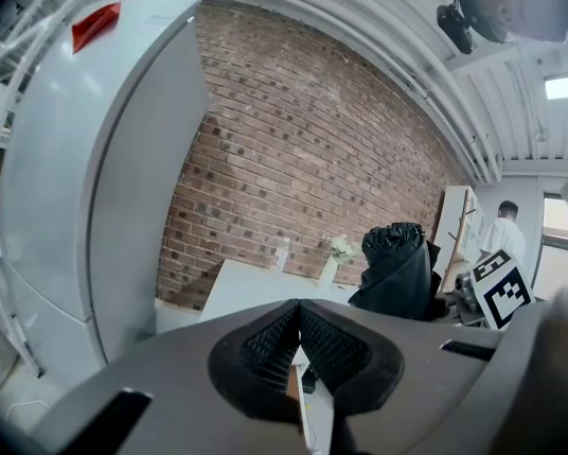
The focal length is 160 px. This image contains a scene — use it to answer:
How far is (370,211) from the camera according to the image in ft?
3.319

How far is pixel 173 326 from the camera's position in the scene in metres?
0.779

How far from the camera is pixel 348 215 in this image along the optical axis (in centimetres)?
97.4

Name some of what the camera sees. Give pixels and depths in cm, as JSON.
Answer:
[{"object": "umbrella", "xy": [394, 268], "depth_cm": 16.2}]

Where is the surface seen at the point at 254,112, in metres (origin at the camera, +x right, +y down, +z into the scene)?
(-0.166, -0.617, 0.744)

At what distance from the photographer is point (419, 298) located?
148mm

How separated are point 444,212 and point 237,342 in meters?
1.964

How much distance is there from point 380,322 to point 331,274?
821mm

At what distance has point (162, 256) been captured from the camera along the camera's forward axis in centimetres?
75.6

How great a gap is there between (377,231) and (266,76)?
1047mm

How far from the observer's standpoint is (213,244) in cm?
81.4

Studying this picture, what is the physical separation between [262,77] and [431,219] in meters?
1.866

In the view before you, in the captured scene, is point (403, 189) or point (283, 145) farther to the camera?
point (403, 189)

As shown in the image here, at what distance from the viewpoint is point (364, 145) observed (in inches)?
36.31

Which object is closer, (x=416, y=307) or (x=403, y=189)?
(x=416, y=307)

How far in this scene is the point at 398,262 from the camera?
16.1 centimetres

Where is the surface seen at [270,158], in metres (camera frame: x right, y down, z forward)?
(-0.074, -0.368, 0.809)
